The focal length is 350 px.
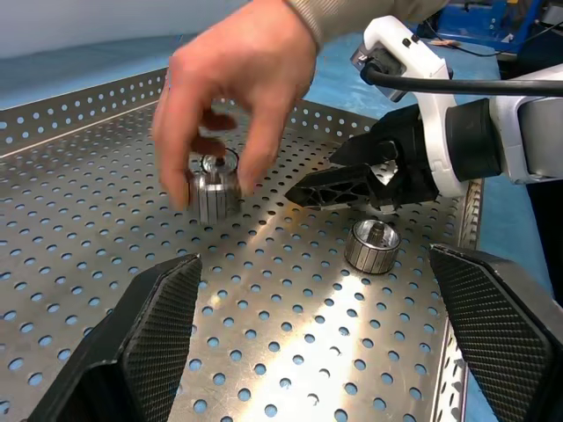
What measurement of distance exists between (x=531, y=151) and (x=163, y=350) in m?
0.200

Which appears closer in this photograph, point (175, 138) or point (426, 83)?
point (426, 83)

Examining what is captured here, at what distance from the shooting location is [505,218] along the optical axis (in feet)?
1.012

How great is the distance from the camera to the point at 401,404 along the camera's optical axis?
16.8 centimetres

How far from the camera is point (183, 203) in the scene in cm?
22.1

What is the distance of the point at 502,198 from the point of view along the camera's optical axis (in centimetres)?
33.6

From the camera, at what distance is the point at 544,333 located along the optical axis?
61 millimetres

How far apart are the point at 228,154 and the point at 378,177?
113 mm

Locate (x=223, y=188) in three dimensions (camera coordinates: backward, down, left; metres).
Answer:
(-0.229, -0.017, 0.039)

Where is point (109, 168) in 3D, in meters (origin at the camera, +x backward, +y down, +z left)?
(-0.306, -0.041, 0.155)

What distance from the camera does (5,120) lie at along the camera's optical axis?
296mm

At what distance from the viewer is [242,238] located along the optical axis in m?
0.249

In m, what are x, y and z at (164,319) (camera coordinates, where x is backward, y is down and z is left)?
(-0.076, 0.023, 0.026)

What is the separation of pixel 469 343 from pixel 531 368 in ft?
0.071

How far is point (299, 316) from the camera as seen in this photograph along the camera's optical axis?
0.201 m

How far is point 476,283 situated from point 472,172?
0.148 m

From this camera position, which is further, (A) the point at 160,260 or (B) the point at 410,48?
(A) the point at 160,260

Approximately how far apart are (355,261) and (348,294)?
2.5 centimetres

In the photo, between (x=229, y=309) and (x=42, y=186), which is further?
(x=42, y=186)

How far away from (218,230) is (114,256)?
2.80 inches

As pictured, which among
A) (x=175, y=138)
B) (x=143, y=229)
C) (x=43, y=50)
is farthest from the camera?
(x=43, y=50)

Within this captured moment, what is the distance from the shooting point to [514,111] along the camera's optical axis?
17.7 centimetres

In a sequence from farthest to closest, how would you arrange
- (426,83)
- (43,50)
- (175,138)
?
(43,50) → (175,138) → (426,83)
